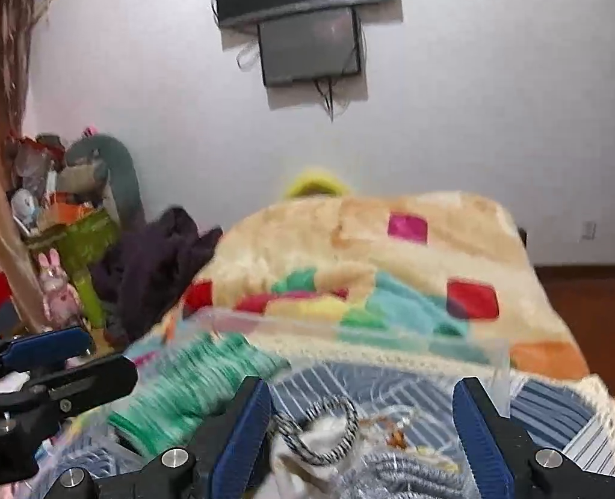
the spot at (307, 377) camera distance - 33 cm.
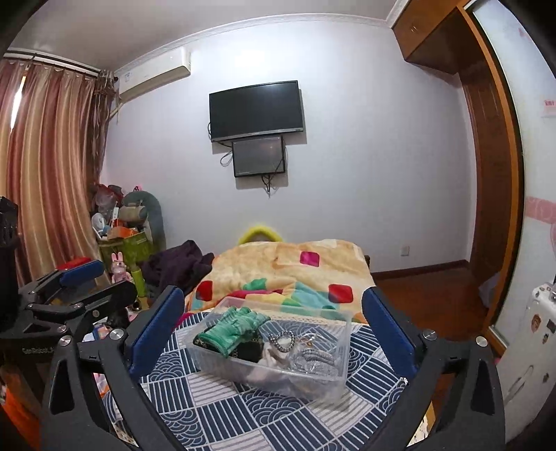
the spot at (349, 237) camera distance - 168 cm.
